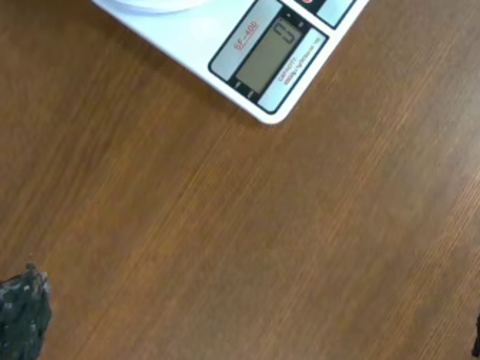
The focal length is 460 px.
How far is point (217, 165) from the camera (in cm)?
32.6
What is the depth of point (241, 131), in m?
0.33
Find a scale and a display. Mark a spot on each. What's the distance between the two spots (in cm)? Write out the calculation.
Scale: at (249, 20), depth ≈ 31.2 cm
Display: at (275, 46), depth ≈ 31.4 cm
Offset in the image plane ≈ 2.4 cm
Depth offset = 31.4 - 31.2 = 0.2 cm
Straight-line distance = sqrt(offset in the image plane^2 + depth offset^2) = sqrt(2.4^2 + 0.2^2) = 2.4 cm
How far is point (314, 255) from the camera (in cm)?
32.1
